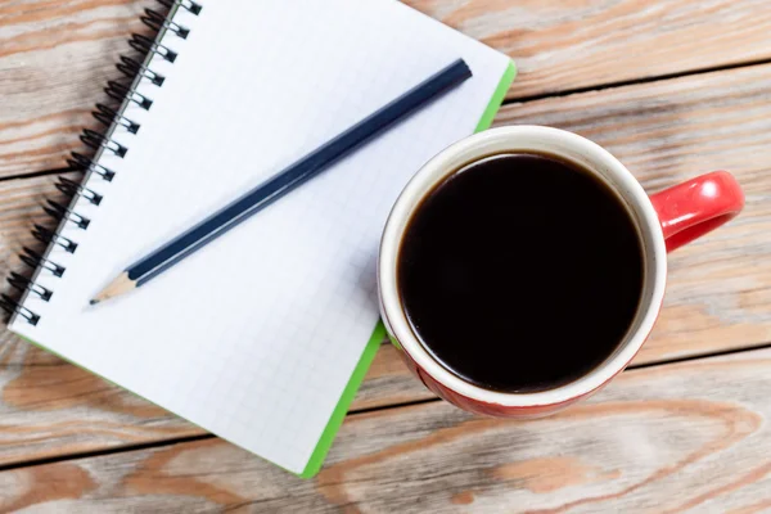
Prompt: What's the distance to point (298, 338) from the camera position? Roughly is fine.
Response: 47 centimetres

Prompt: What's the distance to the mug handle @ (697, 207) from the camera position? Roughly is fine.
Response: 41 centimetres

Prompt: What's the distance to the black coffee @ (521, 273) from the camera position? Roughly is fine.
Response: 43 centimetres

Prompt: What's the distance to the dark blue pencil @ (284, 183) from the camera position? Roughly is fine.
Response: 47 centimetres

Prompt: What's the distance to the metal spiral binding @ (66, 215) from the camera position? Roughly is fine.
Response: 47 centimetres

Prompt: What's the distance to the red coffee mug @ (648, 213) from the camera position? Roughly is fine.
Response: 40 centimetres

